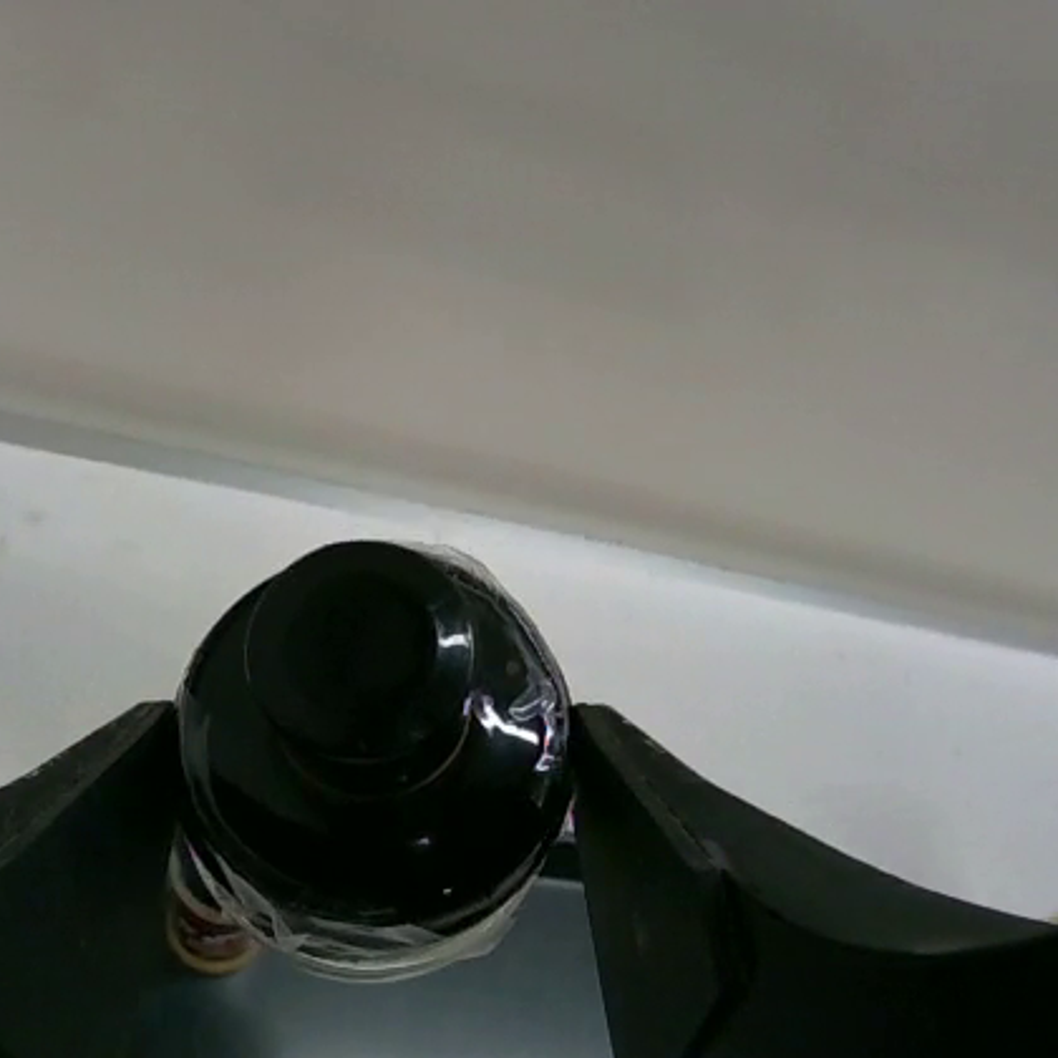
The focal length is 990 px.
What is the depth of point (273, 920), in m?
0.132
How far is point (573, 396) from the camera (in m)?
0.515
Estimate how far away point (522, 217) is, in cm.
42.7
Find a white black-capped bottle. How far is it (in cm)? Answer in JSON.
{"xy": [376, 704], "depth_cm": 10.8}
